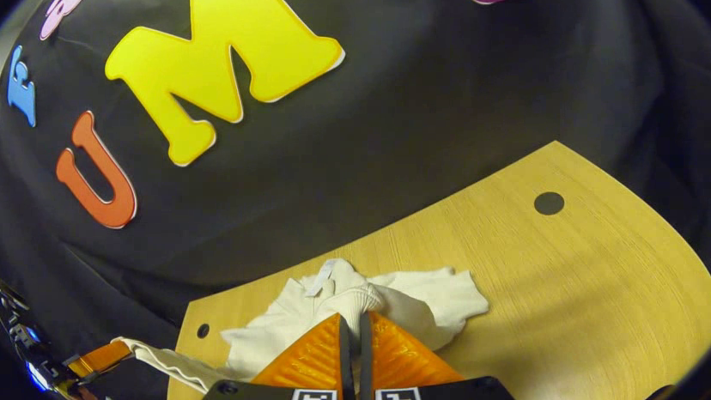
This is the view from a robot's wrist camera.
How much depth separates the worktop at pixel [577, 292] from point [159, 124]?
(a) 123 millimeters
(b) 191 millimeters
-> (a)
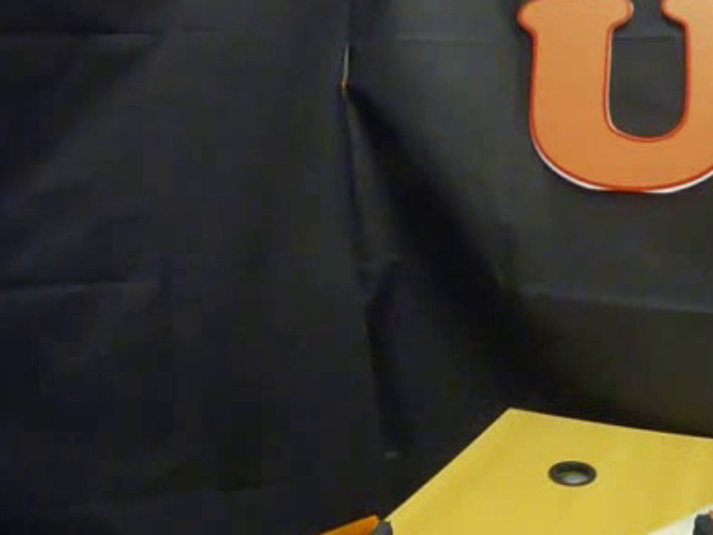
How much depth separates the wooden table at pixel [484, 510] from point [667, 404]?
(a) 21 millimeters
(b) 66 millimeters
(c) 116 millimeters
(d) 37 millimeters
-> (c)
